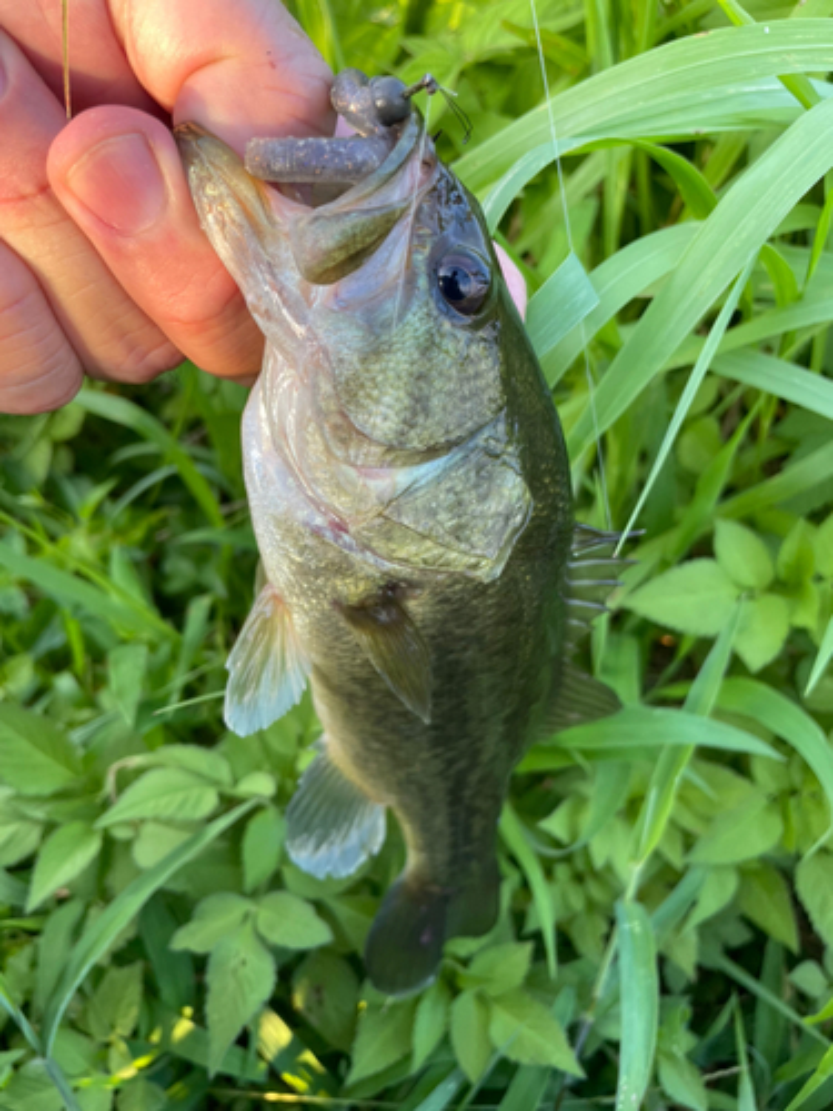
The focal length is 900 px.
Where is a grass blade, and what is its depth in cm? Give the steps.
Pixel: (691, 392)
Endpoints: (620, 545), (754, 256)
Size in pixels = √((754 - 620)² + (545 - 256)²) = 319 px
Real size ≈ 6.0 cm
Distance = focal length · real size / size in pixels = 900 · 6.0 / 319 = 16.9 cm
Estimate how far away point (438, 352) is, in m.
0.16
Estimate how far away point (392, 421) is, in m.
0.16
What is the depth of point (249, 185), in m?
0.15
